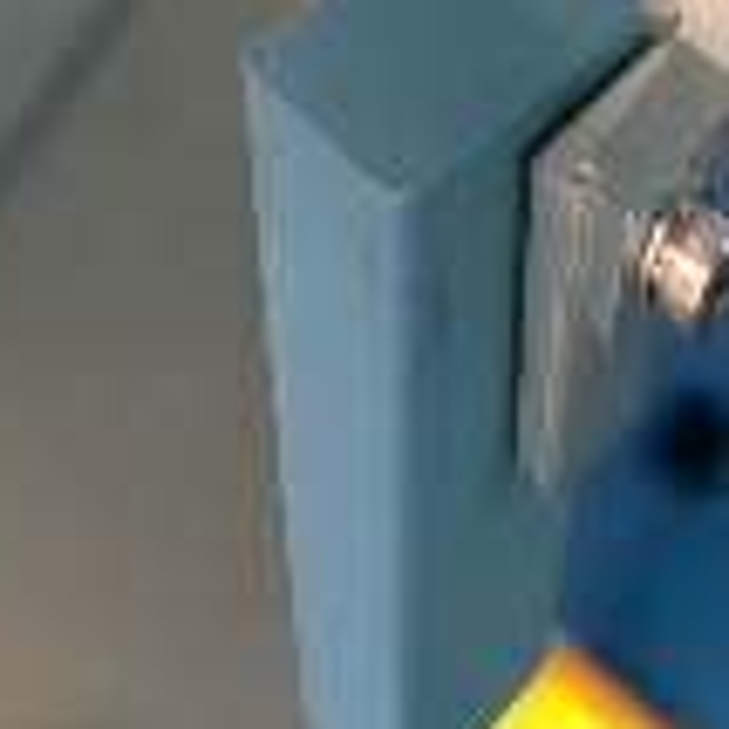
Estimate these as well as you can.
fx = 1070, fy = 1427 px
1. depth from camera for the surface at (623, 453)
That's 12.1 in.
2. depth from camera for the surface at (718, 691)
That's 11.2 in.
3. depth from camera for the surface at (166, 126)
That's 17.5 in.
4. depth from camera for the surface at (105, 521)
That's 16.1 in.
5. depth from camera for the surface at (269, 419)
That's 15.7 in.
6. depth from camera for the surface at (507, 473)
That's 5.8 in.
